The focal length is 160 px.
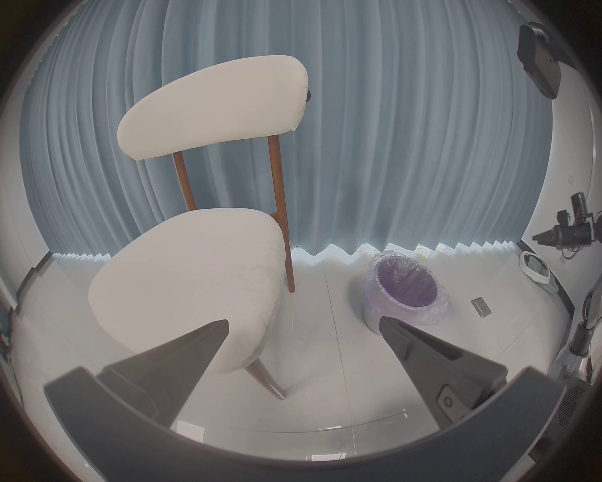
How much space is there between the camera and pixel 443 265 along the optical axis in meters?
0.81

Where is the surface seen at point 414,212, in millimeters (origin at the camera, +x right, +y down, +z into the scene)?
(621, -158, 779)

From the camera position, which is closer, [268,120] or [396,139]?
[268,120]

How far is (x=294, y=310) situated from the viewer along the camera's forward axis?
26.16 inches

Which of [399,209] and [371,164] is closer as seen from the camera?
[371,164]

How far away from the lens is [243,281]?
0.666ft

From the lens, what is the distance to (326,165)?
2.043 ft

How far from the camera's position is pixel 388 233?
0.83 metres

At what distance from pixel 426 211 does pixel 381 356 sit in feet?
2.45

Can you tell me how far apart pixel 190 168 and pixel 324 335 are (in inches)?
32.11

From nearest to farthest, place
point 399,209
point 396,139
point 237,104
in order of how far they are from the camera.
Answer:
point 237,104 → point 396,139 → point 399,209

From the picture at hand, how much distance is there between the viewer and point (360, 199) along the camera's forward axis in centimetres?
69.9

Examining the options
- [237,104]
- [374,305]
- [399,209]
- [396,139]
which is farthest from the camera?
[399,209]

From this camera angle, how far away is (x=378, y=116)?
1.640 feet

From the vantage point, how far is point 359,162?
62.3 cm

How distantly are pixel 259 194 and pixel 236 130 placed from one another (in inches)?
16.52

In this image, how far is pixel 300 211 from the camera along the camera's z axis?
795mm

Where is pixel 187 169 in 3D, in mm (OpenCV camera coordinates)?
(-426, -272, 504)

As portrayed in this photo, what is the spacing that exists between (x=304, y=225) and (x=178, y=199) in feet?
2.08

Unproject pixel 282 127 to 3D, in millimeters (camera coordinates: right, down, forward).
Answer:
(-34, -213, 265)

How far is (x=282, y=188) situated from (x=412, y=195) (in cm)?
69.8

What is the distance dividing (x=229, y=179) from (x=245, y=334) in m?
0.61
